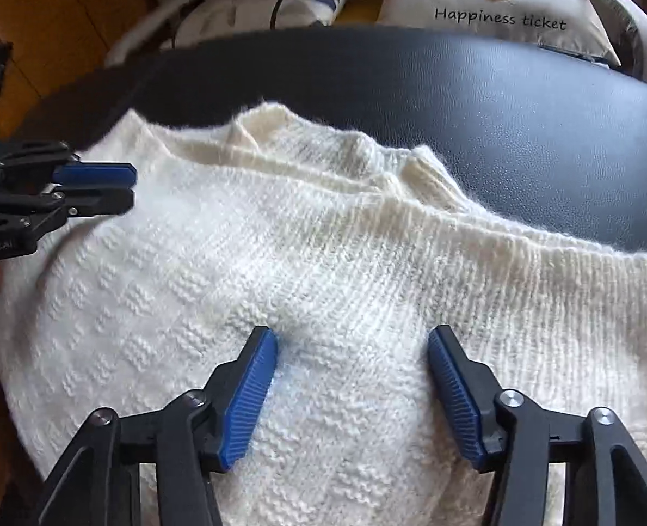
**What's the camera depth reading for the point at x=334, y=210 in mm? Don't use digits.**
One hundred forty-three millimetres.

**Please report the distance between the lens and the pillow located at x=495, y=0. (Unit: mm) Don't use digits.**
Four hundred forty-six millimetres.

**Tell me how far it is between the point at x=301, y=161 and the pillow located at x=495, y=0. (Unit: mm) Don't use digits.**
Six hundred forty-five millimetres.

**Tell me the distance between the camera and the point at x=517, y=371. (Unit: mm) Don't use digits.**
Ninety-four millimetres.

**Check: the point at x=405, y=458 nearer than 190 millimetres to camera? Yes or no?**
Yes.

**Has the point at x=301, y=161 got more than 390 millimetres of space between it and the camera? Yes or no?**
No.

